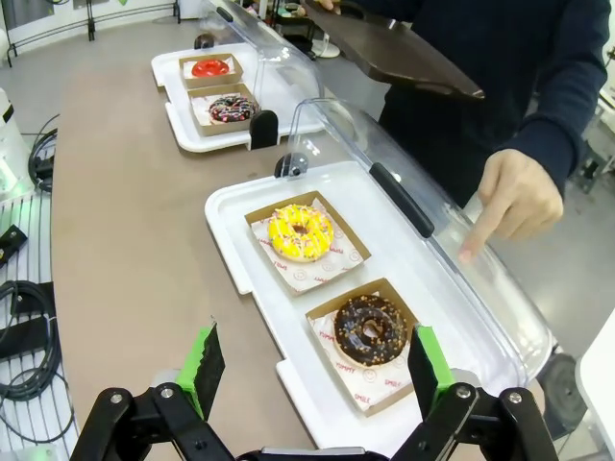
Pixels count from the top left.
[request] the yellow donut at (300, 230), width
(Unit: centimetres) No need to be exact. Just the number.
[reply] 9
[request] What's the as-the-crow-flies distance from the brown paper box at (381, 285) to the yellow donut at (300, 230) (centimetres)? No need to be exact. Just the number.
[reply] 14
[request] Which of these two is further from the camera: the chocolate donut at (372, 312), the yellow donut at (300, 230)?
[reply] yellow donut
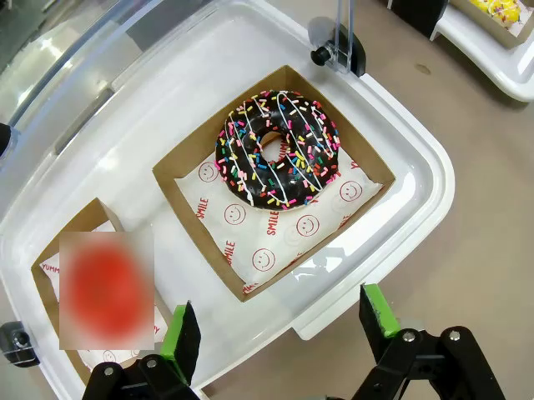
[request] the sprinkled donut, width
(Unit: centimetres) No need to be exact. Just the number.
[reply] 9
[request] What's the as-the-crow-flies distance from the white display tray at (203, 66) to the sprinkled donut at (284, 183) (centimetres)? No need to be exact. Just the number.
[reply] 16
[request] Which of these two is further from the camera: the sprinkled donut, the white display tray at (203, 66)?
[reply] white display tray
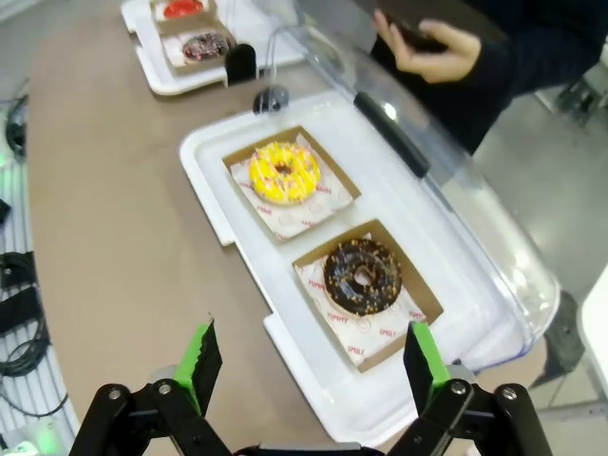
[request] the yellow sprinkled donut at (283, 170), width
(Unit: centimetres) No need to be exact. Just the number.
[reply] 9
[request] What's the as-the-crow-flies distance from the yellow sprinkled donut at (283, 170) to the brown paper box at (414, 284) (centimetres)? No need to be exact. Just the number.
[reply] 22
